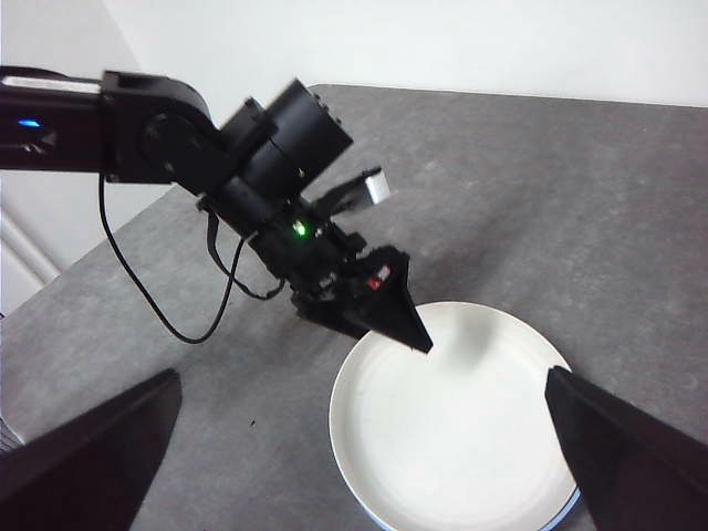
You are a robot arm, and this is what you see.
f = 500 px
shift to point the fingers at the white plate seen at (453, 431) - 0.075 m right, then 0.211 m down
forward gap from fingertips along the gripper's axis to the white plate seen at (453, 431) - 0.235 m
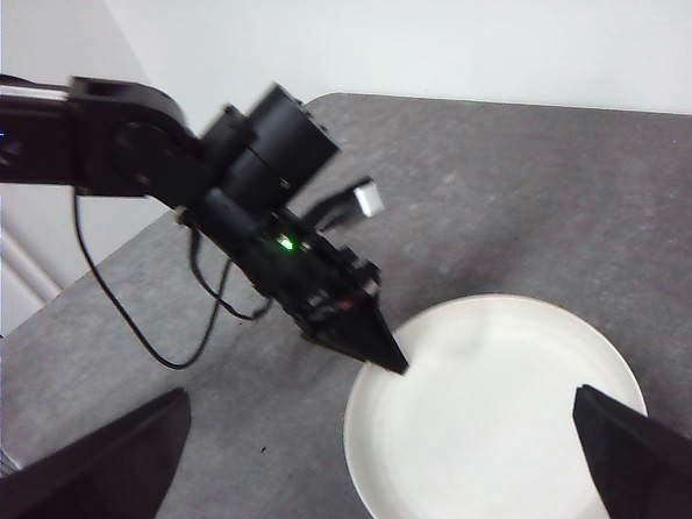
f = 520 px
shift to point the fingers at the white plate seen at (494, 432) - 0.088 m right, then 0.190 m down
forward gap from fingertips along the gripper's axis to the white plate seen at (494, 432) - 0.235 m
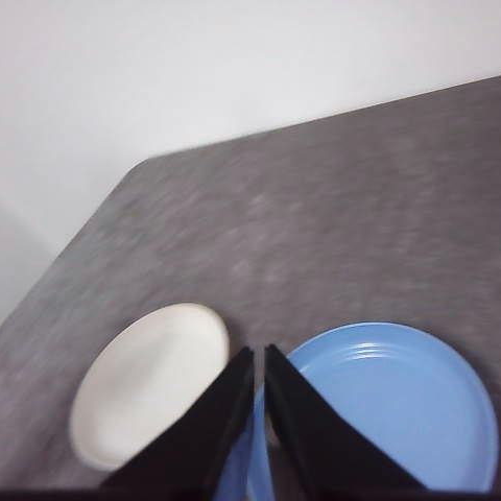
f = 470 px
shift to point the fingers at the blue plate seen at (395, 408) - 0.113 m right, then 0.191 m down
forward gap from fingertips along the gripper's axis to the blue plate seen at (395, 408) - 0.211 m
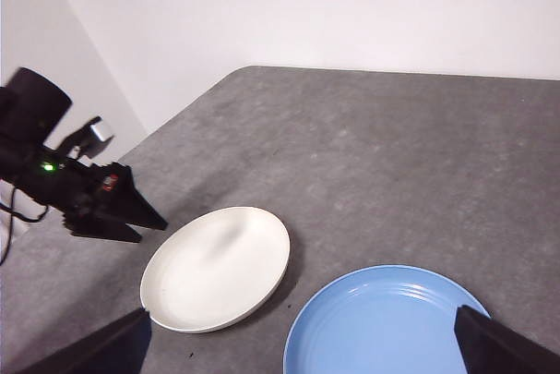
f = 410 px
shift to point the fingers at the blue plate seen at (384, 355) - 0.079 m right, then 0.197 m down
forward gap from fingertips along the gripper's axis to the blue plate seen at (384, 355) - 0.226 m
